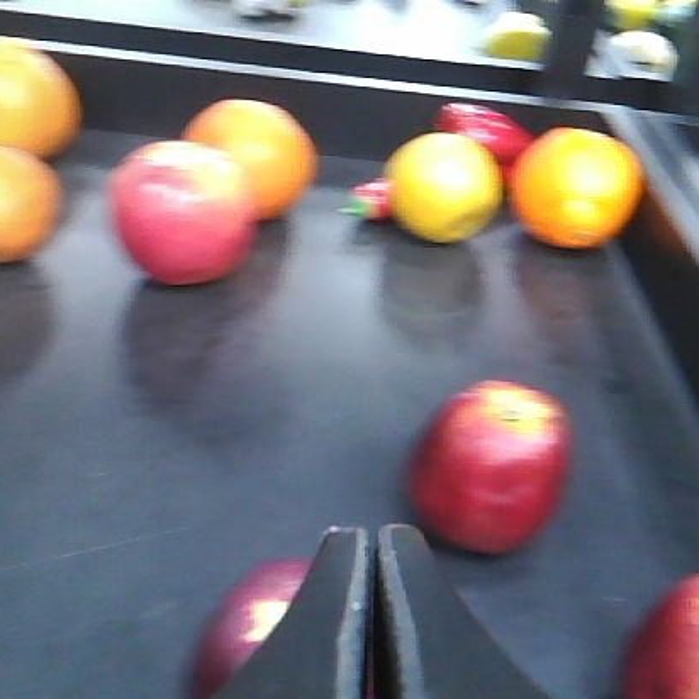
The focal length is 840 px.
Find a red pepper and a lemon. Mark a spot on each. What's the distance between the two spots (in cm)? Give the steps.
Red pepper: at (480, 123), depth ≈ 74.9 cm
Lemon: at (443, 173), depth ≈ 64.1 cm
Difference across the image ≈ 8.4 cm
Depth difference = 74.9 - 64.1 = 10.8 cm
Straight-line distance = √(difference across the image² + depth difference²) = √(8.4² + 10.8²) = 13.7 cm
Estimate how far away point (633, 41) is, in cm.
98.8
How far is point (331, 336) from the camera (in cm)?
56.8
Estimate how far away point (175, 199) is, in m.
0.55
